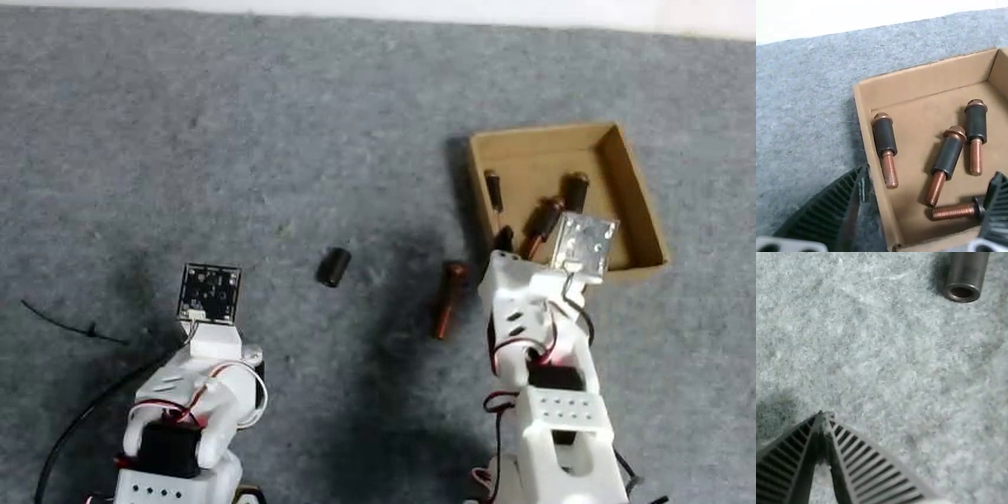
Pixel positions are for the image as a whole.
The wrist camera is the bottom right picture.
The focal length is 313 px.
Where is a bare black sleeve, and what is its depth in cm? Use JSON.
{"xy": [967, 265], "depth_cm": 15.1}
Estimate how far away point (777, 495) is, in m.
0.084
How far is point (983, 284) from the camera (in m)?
0.163
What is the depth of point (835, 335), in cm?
15.8
